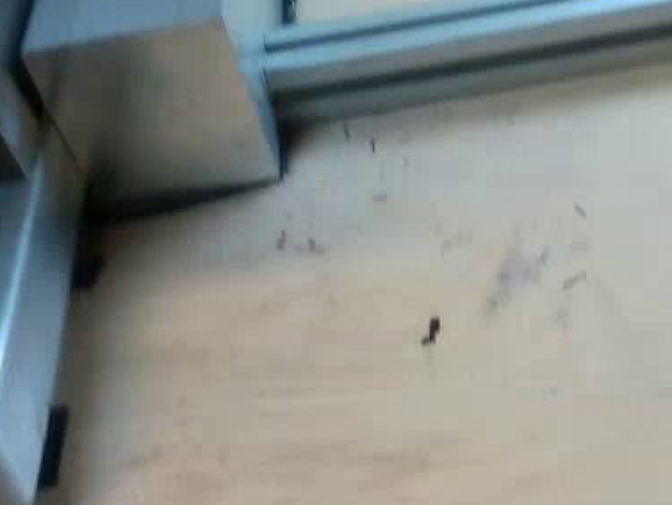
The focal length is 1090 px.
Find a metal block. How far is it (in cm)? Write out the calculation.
Location: (141, 52)
Edge pixels: (36, 83), (262, 83)
Apparent size = 262 − 36 = 226 px
Real size ≈ 8.5 cm
Depth = focal length × real size ÷ apparent size = 1090 × 8.5 ÷ 226 = 41.0 cm
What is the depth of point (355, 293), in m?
0.41
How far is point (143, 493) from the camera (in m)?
0.37
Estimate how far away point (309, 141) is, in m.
0.48
